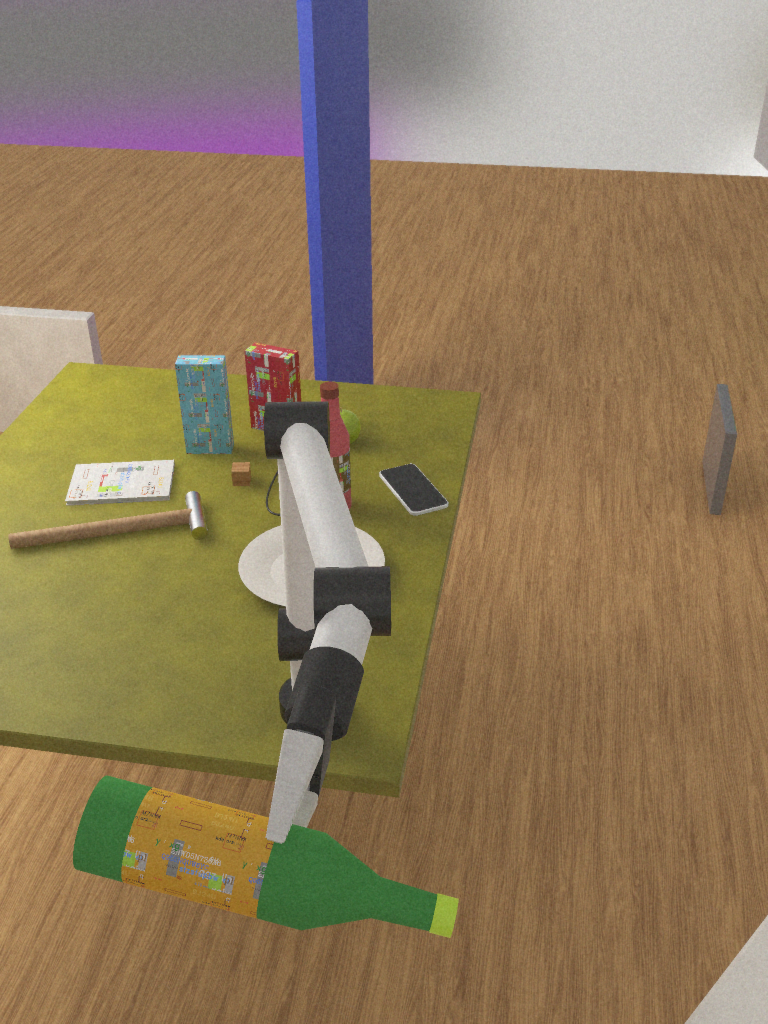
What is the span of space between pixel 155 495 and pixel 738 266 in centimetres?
352.5

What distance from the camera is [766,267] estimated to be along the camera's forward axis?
181.16 inches

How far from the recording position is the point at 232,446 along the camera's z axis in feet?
6.548

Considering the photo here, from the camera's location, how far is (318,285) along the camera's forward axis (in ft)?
9.064

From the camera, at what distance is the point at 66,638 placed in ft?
5.111

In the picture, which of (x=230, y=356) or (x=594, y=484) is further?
(x=230, y=356)

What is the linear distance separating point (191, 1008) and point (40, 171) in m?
5.095

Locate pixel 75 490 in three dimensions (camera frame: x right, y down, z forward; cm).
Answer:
(-54.1, -3.8, 186.9)

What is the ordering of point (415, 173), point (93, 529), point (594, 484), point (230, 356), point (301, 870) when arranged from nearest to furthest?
point (301, 870)
point (93, 529)
point (594, 484)
point (230, 356)
point (415, 173)

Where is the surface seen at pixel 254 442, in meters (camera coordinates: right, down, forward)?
(-0.246, -0.132, 2.021)

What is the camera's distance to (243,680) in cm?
148.2

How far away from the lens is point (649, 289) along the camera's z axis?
173.62 inches

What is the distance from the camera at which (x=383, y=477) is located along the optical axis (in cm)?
190.1

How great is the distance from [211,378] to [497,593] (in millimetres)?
1139

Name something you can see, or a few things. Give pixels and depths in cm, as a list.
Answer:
- hammer [119,526]: 176.0 cm
- phone [413,489]: 186.7 cm

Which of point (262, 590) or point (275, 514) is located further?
point (275, 514)

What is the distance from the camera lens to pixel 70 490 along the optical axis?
1.869 m

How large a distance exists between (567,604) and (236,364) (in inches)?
67.25
